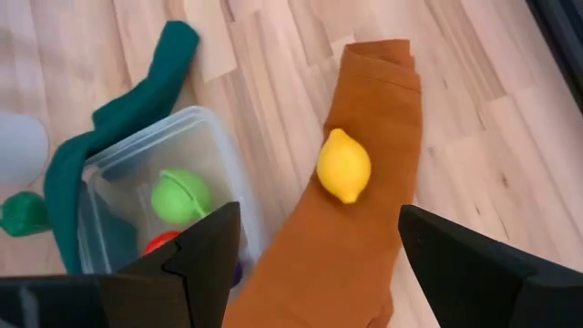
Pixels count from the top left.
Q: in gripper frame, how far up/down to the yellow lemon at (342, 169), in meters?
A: Down: 0.028m
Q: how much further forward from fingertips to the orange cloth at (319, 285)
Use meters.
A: ~0.074m
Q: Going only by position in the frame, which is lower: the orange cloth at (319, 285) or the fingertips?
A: The orange cloth at (319, 285)
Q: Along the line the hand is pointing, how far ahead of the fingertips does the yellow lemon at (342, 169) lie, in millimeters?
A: ~123mm
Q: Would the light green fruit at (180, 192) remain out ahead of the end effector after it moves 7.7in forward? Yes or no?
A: No
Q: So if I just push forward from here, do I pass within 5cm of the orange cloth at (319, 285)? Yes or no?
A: No
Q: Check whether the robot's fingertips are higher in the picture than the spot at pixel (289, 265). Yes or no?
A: Yes
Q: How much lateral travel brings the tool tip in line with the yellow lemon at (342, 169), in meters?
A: Right: 0.032m
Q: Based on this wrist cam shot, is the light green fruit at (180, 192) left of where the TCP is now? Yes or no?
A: Yes
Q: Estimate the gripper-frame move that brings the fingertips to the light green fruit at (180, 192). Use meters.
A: Left: 0.108m; down: 0.060m; forward: 0.145m
